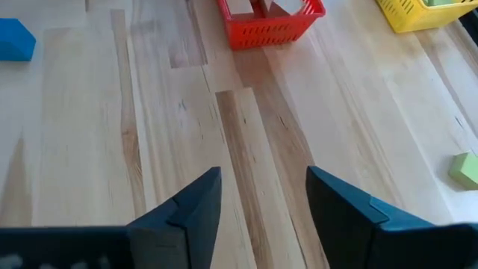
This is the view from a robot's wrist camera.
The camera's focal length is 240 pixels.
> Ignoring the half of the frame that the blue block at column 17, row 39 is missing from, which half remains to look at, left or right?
left
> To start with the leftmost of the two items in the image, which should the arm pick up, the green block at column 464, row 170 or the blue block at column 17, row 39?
the blue block
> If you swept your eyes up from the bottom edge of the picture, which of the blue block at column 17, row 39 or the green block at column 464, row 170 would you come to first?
the green block
